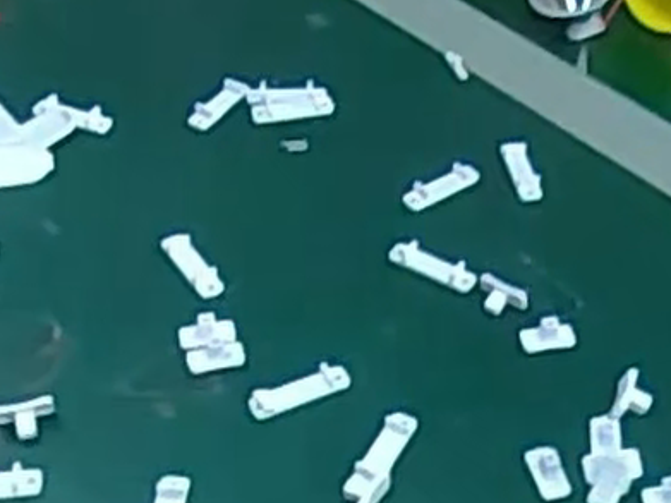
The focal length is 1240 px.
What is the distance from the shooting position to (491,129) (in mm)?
577

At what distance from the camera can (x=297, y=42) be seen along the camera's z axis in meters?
0.636

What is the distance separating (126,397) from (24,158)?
0.496ft

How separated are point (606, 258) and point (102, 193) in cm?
22.0

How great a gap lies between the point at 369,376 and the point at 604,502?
9.9cm

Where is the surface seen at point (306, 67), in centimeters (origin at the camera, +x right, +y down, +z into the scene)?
(-1.4, -9.1, 61.4)

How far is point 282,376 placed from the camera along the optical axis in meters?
0.465

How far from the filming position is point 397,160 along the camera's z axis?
0.559 metres

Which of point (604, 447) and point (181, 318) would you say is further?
point (181, 318)

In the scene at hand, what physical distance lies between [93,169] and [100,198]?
0.85 inches

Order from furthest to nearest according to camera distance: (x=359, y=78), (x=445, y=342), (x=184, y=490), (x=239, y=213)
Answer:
(x=359, y=78) > (x=239, y=213) > (x=445, y=342) > (x=184, y=490)

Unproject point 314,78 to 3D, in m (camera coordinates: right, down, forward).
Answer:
(-0.010, -0.084, 0.601)

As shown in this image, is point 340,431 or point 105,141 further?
point 105,141

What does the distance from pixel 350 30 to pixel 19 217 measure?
20.8cm

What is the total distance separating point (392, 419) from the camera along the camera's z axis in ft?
1.465

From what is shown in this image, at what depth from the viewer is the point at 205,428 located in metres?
0.449

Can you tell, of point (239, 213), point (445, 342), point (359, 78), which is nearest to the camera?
point (445, 342)

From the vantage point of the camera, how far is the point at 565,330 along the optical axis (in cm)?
48.0

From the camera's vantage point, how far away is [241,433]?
0.448 metres

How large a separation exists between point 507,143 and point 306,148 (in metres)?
0.093

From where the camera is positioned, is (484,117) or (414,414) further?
(484,117)

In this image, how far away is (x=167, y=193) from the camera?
0.551 metres

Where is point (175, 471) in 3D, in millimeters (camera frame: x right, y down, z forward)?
(-54, 75, 436)
